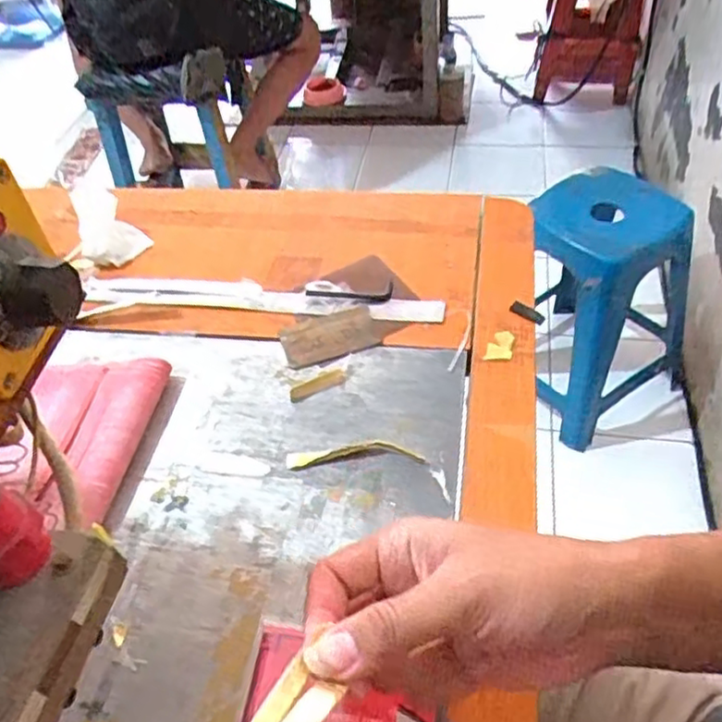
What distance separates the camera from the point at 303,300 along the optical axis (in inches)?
23.32

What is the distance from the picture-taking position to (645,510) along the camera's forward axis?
1420 mm

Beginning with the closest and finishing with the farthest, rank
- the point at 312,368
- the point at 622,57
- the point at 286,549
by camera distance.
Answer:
the point at 286,549
the point at 312,368
the point at 622,57

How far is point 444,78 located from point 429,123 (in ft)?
0.619

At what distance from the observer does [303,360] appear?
548 millimetres

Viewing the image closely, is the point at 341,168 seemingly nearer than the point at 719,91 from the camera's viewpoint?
No

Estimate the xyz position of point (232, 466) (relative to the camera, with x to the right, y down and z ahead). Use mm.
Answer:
(-92, 76, 485)

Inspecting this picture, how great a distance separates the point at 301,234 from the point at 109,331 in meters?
0.211

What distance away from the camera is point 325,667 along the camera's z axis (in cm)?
27.7

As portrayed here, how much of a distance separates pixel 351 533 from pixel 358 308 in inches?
8.49

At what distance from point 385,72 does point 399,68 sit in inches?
2.20

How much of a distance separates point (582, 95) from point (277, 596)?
2368mm

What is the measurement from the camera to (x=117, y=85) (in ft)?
5.309

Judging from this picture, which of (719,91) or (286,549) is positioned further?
(719,91)

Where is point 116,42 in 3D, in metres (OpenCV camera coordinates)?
(-0.547, -0.712, 1.510)

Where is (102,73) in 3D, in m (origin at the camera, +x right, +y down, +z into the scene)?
(-0.614, -0.682, 1.606)

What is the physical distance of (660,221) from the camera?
116.1 cm

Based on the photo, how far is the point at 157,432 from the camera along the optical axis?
1.686ft

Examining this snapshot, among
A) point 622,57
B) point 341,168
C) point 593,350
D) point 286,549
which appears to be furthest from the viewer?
point 341,168

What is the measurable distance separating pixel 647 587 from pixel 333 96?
260.4 centimetres

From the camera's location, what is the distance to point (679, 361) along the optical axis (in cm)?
149.7

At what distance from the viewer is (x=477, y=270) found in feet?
2.031

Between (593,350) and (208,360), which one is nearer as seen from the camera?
(208,360)
